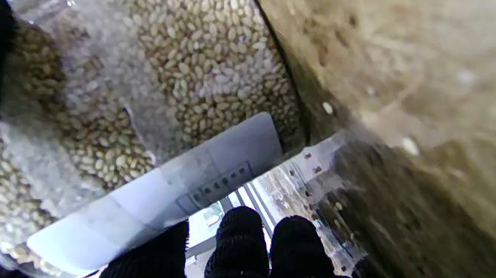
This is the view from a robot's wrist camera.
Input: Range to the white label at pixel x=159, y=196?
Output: 9.0 cm
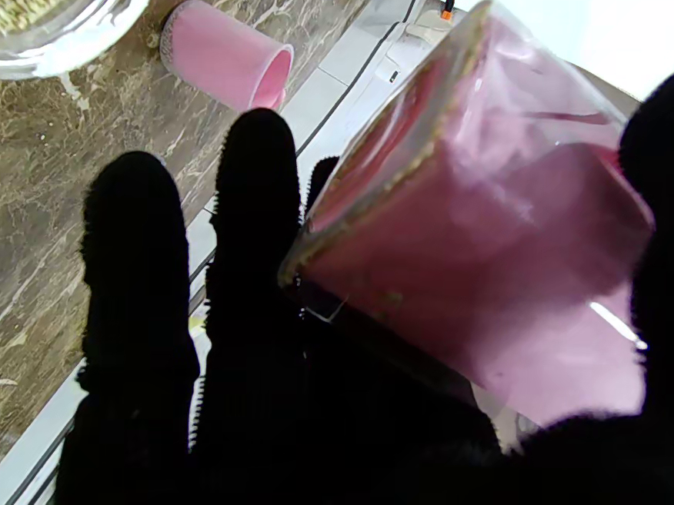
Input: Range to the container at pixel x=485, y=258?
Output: 6.9 cm
